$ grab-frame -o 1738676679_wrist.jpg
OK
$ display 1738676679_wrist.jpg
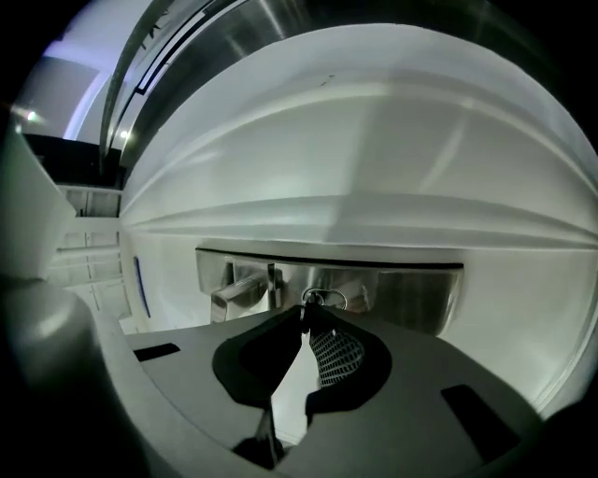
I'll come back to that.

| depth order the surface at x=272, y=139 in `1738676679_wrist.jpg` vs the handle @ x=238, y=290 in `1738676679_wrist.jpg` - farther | The handle @ x=238, y=290 in `1738676679_wrist.jpg` |
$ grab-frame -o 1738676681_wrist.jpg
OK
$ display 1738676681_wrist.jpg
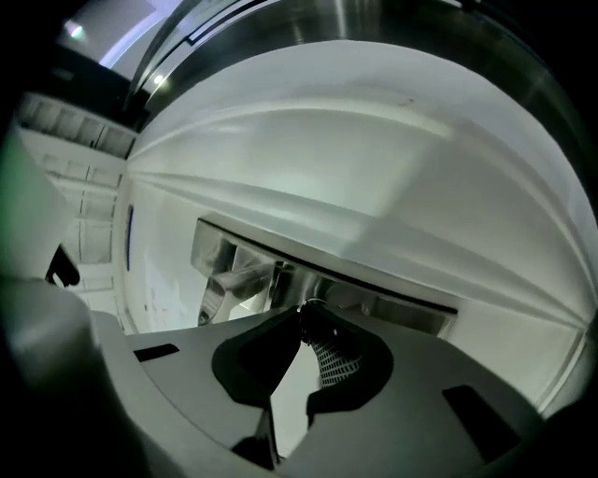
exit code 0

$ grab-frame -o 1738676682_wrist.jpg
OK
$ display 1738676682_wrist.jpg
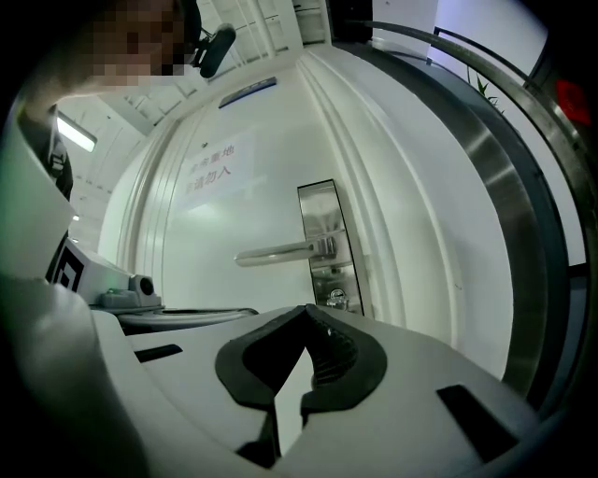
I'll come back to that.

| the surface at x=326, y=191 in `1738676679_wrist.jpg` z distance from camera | 91 millimetres |
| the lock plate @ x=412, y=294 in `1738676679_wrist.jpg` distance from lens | 96 millimetres |
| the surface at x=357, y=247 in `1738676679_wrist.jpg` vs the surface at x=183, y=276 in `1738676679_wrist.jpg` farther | The surface at x=183, y=276 in `1738676679_wrist.jpg` |
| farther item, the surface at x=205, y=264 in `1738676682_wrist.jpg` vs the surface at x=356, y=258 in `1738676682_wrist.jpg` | The surface at x=205, y=264 in `1738676682_wrist.jpg` |
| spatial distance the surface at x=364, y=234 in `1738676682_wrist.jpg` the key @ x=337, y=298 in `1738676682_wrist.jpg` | 99 millimetres |
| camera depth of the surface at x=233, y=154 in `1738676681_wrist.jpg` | 113 millimetres |
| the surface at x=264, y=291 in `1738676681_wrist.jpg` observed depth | 134 millimetres |
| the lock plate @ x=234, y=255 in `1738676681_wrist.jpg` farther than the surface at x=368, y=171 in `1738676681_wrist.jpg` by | 70 millimetres |
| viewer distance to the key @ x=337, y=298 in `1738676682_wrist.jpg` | 192 millimetres |
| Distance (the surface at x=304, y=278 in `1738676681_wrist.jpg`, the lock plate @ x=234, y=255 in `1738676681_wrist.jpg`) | 86 millimetres |
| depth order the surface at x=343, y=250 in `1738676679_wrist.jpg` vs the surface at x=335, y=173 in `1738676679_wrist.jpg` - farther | The surface at x=343, y=250 in `1738676679_wrist.jpg` |
